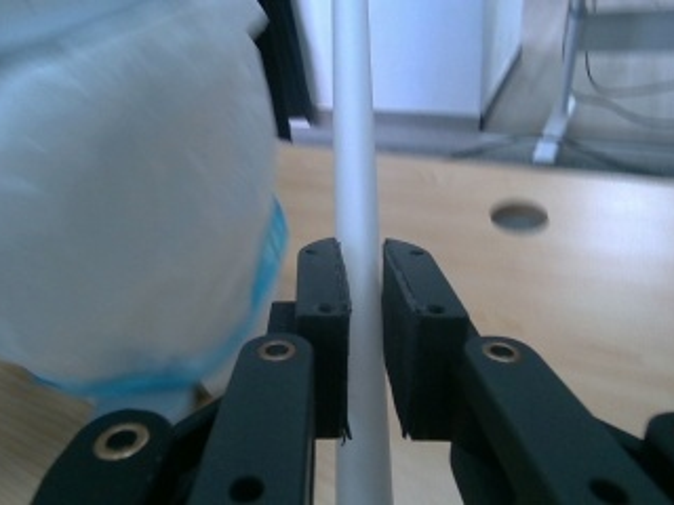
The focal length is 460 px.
Looking at the surface at x=382, y=118 and the surface at x=428, y=354, what sits nearer the lens is the surface at x=428, y=354.
Of the surface at x=571, y=268 and the surface at x=171, y=264, the one nearer the lens is the surface at x=171, y=264.
Straight-line distance, the surface at x=428, y=354 to the surface at x=171, y=264: 0.175 metres.
Comparing the surface at x=403, y=142 with the surface at x=552, y=236, the object at greater depth is the surface at x=403, y=142.
The surface at x=462, y=350 lies at a distance from the surface at x=571, y=268 of about 0.336 metres.
The camera sees the surface at x=462, y=350 at a depth of 0.073 metres.
